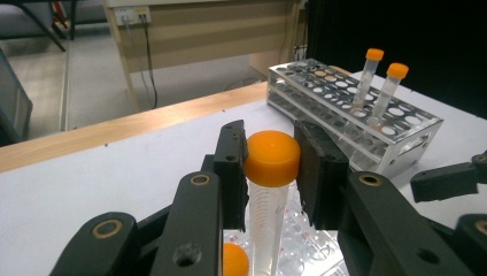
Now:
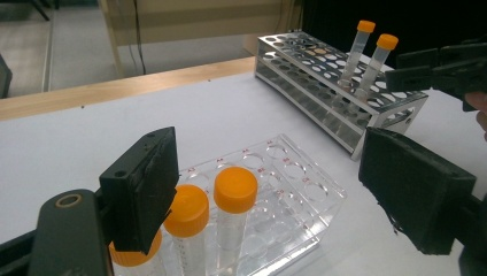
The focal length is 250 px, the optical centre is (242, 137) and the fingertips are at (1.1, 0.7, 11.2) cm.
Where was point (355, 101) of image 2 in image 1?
[369, 130]
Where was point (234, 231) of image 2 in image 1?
out of view
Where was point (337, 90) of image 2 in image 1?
[349, 118]
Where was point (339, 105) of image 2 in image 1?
[351, 131]
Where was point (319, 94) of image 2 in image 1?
[332, 122]
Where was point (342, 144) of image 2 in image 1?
[358, 170]
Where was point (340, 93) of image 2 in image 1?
[353, 122]
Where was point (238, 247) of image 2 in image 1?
out of view
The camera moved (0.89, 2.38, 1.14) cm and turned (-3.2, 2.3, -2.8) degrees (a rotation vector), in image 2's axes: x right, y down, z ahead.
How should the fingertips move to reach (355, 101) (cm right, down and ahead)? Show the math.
In image 1: (369, 130)
Lens distortion: small
Without the rotation = (369, 130) rotated by (3.2, -2.3, 2.8) degrees = (357, 122)
Shift in y = 122 − 101 = 21 px
Pixels from centre = 122 − 137 = -15 px
Depth = (focal length × move down − pixels from centre × move ahead) ÷ shift = (250 × 2.38 − (-15) × 1.14) ÷ 21 = (595 − (-17.1)) ÷ 21 = 612.1 ÷ 21 = 29.1 cm
Right of the camera = (x − centre x) × depth ÷ focal length = (355 − 242) × 29.1 ÷ 250 = 13.2 cm
Down from the camera = (y − centre y) × depth ÷ focal length = (101 − 137) × 29.1 ÷ 250 = -4.2 cm
Offset = (right, down, depth) − fingertips = (13.2, -4.2, 29.1) − (1.1, 0.7, 11.2) = (12.1, -4.9, 17.9) cm
Between the fingers? no
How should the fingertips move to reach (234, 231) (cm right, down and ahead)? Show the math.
In image 1: out of view, so can't triangulate
Estimated depth ≈ 12.9 cm
Right of the camera = (x − centre x) × depth ÷ focal length = (234 − 242) × 12.9 ÷ 250 = -0.4 cm
Down from the camera = (y − centre y) × depth ÷ focal length = (231 − 137) × 12.9 ÷ 250 = 4.9 cm
Offset = (right, down, depth) − fingertips = (-0.4, 4.9, 12.9) − (1.1, 0.7, 11.2) = (-1.5, 4.2, 1.7) cm
Between the fingers? no
